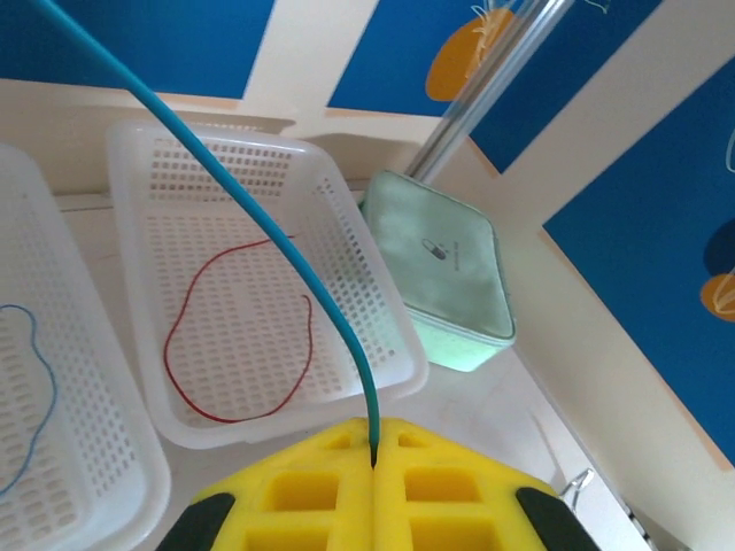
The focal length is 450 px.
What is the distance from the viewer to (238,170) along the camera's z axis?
0.556 metres

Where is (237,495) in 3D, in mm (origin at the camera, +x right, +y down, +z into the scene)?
(-19, 31, 63)

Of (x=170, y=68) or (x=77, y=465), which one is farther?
(x=170, y=68)

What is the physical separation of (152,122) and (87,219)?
12.9 centimetres

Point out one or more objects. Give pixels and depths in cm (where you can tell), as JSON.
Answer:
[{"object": "thin blue-green cable", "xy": [287, 246]}, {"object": "blue wire", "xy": [54, 390]}, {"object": "white basket", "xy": [379, 344], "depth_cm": 49.7}]

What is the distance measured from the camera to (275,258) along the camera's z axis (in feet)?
1.886

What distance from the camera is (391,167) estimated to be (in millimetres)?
834

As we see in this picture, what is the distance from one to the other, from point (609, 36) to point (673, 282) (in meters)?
0.345

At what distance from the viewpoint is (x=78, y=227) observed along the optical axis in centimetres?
48.1

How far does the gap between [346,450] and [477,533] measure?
2.6 cm

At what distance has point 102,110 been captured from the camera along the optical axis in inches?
18.09

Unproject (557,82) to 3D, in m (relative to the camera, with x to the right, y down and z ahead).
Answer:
(0.282, -0.287, 0.667)

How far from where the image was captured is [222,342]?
1.557 feet

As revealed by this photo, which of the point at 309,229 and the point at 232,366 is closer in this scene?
the point at 232,366

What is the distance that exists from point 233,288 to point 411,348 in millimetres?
215

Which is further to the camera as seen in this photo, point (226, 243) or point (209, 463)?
point (226, 243)

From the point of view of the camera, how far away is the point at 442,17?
1.929 feet

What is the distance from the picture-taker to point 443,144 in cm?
80.6
